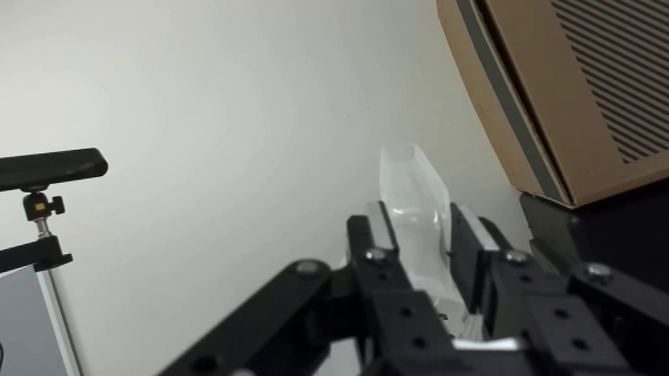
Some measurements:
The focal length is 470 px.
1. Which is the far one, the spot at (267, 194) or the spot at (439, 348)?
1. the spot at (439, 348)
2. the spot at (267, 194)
2
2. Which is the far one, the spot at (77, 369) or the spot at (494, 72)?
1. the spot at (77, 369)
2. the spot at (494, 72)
1
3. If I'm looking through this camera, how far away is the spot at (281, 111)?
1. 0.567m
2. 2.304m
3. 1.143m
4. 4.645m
3
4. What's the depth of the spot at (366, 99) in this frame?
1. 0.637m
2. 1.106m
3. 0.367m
2
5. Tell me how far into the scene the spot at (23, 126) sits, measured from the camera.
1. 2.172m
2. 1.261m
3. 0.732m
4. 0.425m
2
